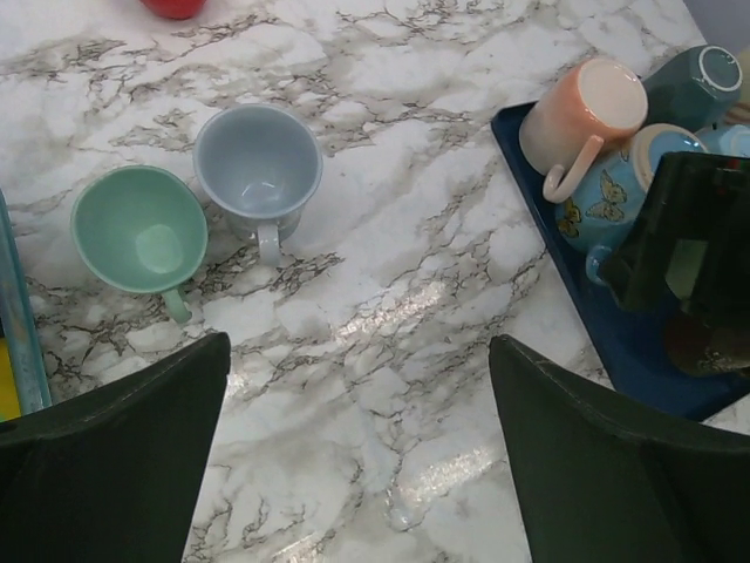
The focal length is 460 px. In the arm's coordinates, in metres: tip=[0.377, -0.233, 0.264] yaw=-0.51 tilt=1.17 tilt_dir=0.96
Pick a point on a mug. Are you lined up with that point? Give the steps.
Mug: at (138, 228)
Going straight down, the gripper lands at: (303, 390)
Gap right in the picture ≈ -0.138 m
Gap up in the picture ≈ 0.124 m
Picture right, in the arm's axes = (cos(yaw), sin(yaw)) = (cos(-0.51), sin(-0.51)) = (0.873, -0.488)
Picture up, in the arm's axes = (-sin(yaw), cos(yaw)) = (0.488, 0.873)
Move = gap right × picture right + gap up × picture up = -0.138 × (0.873, -0.488) + 0.124 × (0.488, 0.873) = (-0.060, 0.176) m
Goal = tip + move = (0.377, -0.233) + (-0.060, 0.176) = (0.317, -0.057) m
Length of the move = √((-0.060)² + 0.176²) = 0.186 m
Lined up (within 0.02 m)? 0.186 ≥ 0.02, so no
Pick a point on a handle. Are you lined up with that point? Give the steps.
Handle: at (558, 188)
Going straight down, the gripper lands at: (303, 390)
Gap right in the picture ≈ 0.230 m
Gap up in the picture ≈ 0.188 m
Picture right, in the arm's axes = (cos(yaw), sin(yaw)) = (cos(-0.51), sin(-0.51)) = (0.873, -0.488)
Picture up, in the arm's axes = (-sin(yaw), cos(yaw)) = (0.488, 0.873)
Move = gap right × picture right + gap up × picture up = 0.230 × (0.873, -0.488) + 0.188 × (0.488, 0.873) = (0.293, 0.052) m
Goal = tip + move = (0.377, -0.233) + (0.293, 0.052) = (0.670, -0.181) m
Length of the move = √(0.293² + 0.052²) = 0.298 m
Lined up (within 0.02 m)? 0.298 ≥ 0.02, so no
